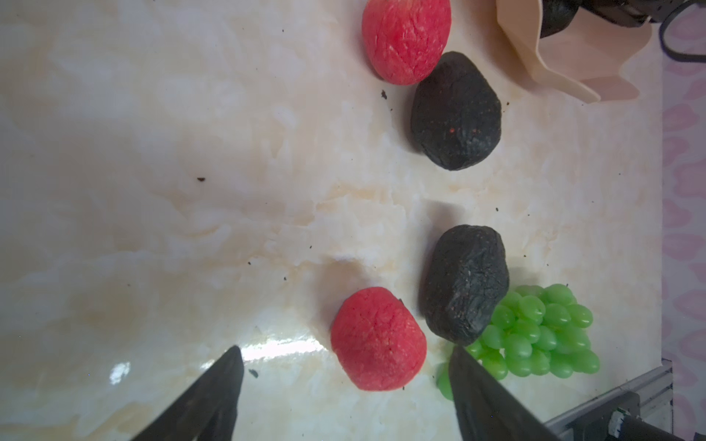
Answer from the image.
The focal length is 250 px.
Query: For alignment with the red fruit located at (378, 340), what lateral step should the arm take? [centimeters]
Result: 2.0 cm right
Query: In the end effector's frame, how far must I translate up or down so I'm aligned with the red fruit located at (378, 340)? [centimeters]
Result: 2.6 cm down
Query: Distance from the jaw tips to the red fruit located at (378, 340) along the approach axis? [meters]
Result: about 0.030 m
